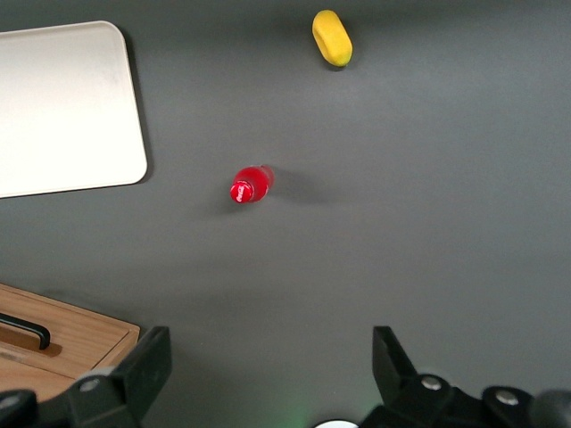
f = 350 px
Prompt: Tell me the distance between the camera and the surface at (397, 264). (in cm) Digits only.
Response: 63.9

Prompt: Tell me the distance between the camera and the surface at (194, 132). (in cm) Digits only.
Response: 60.0

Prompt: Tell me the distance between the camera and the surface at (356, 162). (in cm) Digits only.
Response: 60.5

